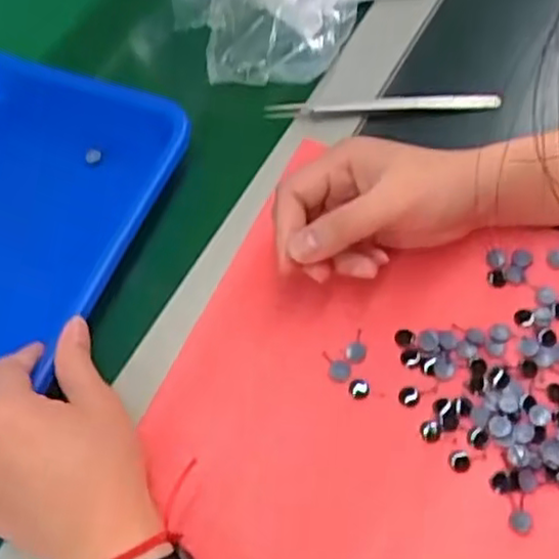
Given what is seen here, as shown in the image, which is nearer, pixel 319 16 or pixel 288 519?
pixel 288 519

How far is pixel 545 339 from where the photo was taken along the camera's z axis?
1.298ft

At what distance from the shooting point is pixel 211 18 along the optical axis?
50.2 centimetres

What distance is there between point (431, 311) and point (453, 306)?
13mm

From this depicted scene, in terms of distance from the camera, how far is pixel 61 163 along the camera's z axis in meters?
0.503

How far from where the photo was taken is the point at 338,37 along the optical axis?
506 millimetres

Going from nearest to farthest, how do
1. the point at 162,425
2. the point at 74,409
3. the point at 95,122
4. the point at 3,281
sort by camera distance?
the point at 74,409
the point at 162,425
the point at 95,122
the point at 3,281

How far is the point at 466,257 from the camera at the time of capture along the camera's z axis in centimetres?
41.5

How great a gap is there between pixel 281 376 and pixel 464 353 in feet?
0.330

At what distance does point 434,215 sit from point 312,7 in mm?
232

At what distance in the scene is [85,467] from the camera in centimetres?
32.1

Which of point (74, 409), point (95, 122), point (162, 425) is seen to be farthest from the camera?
point (95, 122)

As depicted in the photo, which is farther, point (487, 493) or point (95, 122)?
point (95, 122)

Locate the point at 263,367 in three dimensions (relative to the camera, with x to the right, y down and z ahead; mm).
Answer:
(-9, 48, 392)

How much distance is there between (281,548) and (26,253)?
0.306 m

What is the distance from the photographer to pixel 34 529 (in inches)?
12.64

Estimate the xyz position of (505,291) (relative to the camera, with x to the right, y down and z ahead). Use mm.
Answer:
(128, 7, 408)

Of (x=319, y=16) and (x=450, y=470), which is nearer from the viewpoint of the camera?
(x=450, y=470)

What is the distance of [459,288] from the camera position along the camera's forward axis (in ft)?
1.345

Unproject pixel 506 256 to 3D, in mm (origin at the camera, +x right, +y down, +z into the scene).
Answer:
(132, -14, 416)

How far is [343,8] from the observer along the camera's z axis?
1.682ft

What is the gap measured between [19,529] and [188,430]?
0.306ft
